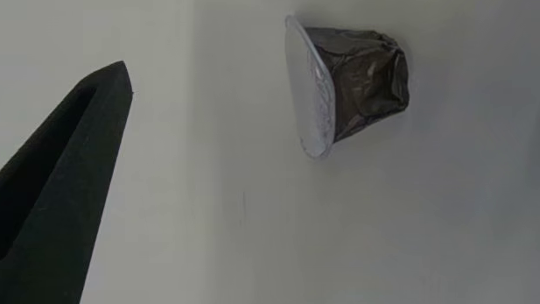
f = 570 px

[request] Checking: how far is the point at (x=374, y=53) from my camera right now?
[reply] Depth: 13.3 cm.
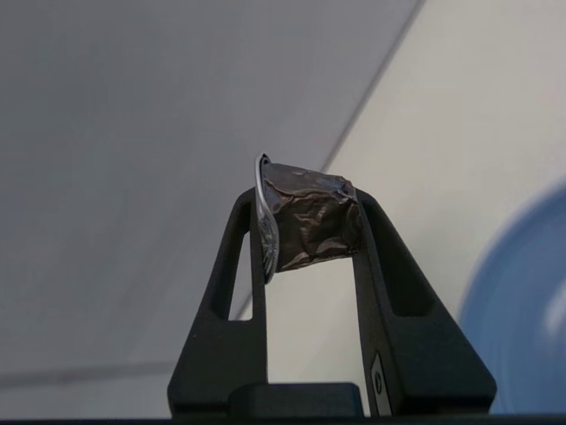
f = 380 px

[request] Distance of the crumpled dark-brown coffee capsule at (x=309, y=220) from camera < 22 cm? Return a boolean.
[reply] true
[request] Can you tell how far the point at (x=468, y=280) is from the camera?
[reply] 20.4 cm, roughly.
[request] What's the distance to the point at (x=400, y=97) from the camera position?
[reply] 25.8 cm from the camera.
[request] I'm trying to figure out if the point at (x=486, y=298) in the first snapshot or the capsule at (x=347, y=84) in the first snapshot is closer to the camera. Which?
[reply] The capsule at (x=347, y=84) in the first snapshot is nearer.
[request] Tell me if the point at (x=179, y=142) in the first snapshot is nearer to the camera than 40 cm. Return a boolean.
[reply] true
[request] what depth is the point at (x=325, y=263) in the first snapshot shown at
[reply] Around 19.4 cm.
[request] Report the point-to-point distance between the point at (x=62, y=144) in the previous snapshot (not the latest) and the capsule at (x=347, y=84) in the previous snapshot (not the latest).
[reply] The distance is about 6.5 cm.
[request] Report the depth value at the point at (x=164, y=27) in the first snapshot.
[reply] About 15.9 cm.
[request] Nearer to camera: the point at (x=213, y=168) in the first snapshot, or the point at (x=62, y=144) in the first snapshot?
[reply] The point at (x=62, y=144) in the first snapshot, it seems.
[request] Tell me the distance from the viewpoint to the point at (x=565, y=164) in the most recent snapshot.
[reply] Depth: 19.9 cm.
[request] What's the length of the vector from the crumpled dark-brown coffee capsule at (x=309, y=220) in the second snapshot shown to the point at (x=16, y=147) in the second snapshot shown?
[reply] They're about 13.9 cm apart.
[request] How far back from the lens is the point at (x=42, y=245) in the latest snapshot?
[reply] Its depth is about 18.1 cm.
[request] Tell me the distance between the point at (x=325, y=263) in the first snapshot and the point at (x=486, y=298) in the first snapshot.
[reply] Just about 5.4 cm.
